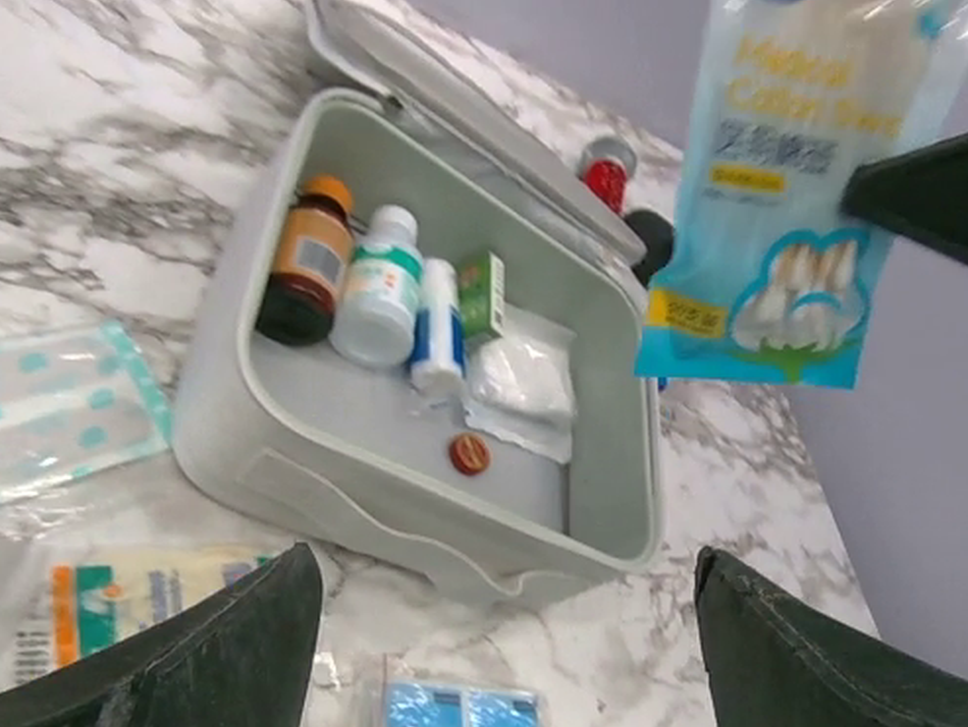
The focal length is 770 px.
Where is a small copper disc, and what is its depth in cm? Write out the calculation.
Position in the image: (470, 452)
Endpoints: (453, 438), (486, 471)
Size in pixels = sqrt((486 - 453)^2 + (471 - 438)^2) = 47 px
Actual size ≈ 2.8 cm
Depth = focal length * actual size / size in pixels = 770 * 2.8 / 47 = 45.9 cm
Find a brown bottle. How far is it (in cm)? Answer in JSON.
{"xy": [307, 258], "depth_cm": 38.8}
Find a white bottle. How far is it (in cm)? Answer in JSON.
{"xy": [376, 287], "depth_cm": 41.5}
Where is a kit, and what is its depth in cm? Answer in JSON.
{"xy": [297, 484], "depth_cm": 32.9}
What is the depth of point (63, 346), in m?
0.336
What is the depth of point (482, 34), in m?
0.708
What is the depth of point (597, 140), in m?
0.709
